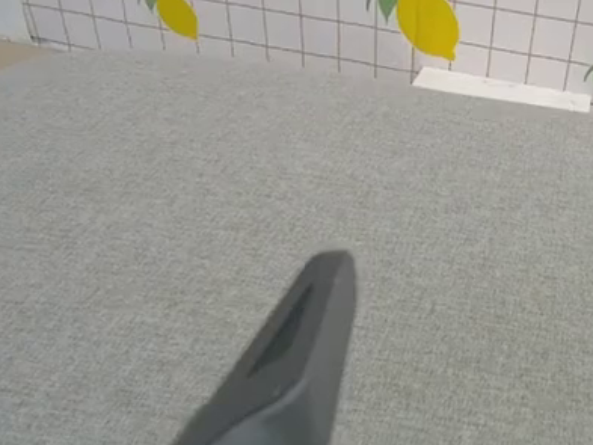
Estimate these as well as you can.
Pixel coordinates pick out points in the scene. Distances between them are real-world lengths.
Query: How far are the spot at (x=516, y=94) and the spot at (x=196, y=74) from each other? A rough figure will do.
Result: 22 inches
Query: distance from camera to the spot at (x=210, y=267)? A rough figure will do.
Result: 12 inches
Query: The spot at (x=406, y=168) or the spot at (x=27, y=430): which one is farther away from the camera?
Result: The spot at (x=406, y=168)
